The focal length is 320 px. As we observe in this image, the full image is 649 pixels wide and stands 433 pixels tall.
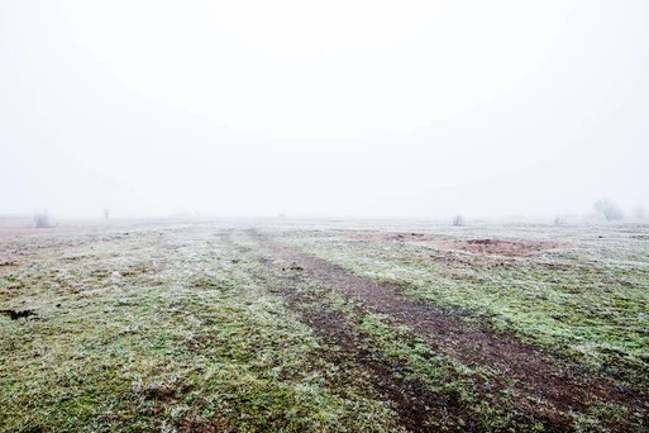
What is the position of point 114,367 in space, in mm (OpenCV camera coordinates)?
(-4490, 3250, 6702)

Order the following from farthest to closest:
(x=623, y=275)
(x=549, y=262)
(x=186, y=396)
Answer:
(x=549, y=262)
(x=623, y=275)
(x=186, y=396)

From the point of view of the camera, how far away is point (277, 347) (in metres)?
7.95

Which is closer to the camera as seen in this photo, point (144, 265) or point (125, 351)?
point (125, 351)

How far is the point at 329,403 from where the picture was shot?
5.77 meters

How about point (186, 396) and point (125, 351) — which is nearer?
point (186, 396)

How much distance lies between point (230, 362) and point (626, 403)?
7.93 meters

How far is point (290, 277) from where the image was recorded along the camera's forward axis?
1525 centimetres

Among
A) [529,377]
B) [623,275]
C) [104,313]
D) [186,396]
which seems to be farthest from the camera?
[623,275]

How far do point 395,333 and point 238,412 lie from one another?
4952 millimetres

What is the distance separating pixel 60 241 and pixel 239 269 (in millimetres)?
22386

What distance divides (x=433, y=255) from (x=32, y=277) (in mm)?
21042

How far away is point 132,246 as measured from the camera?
24.6 m

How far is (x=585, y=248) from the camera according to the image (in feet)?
71.8

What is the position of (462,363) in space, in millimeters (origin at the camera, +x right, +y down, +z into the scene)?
(3226, 3470, 7357)

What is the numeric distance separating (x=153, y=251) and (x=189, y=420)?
19.6 m

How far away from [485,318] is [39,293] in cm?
1597

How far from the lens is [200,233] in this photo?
3642cm

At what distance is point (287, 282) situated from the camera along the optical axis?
47.0 ft

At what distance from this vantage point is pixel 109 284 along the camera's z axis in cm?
1309

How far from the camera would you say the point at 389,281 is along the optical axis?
14396 mm

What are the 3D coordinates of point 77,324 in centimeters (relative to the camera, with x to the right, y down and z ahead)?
(-699, 309, 889)

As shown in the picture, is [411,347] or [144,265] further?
[144,265]
